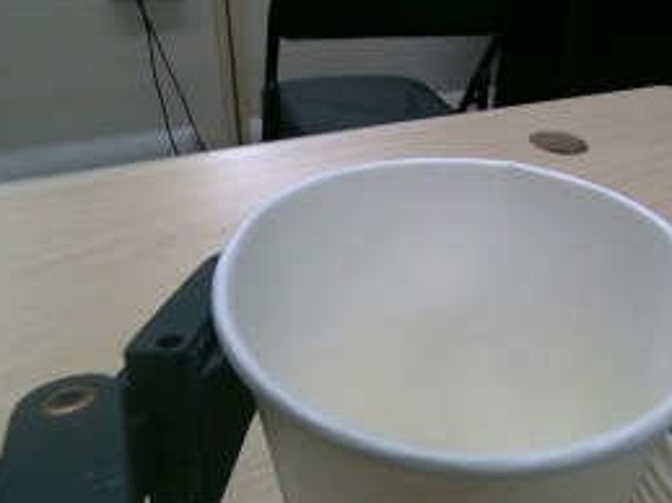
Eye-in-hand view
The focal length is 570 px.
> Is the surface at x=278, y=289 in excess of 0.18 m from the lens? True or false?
False.
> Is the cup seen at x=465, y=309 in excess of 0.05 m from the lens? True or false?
True.
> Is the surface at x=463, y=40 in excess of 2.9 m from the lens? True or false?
False.
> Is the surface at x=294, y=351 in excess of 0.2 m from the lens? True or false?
False.
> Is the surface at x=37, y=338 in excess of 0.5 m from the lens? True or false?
False.
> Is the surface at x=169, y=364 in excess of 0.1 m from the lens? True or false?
False.
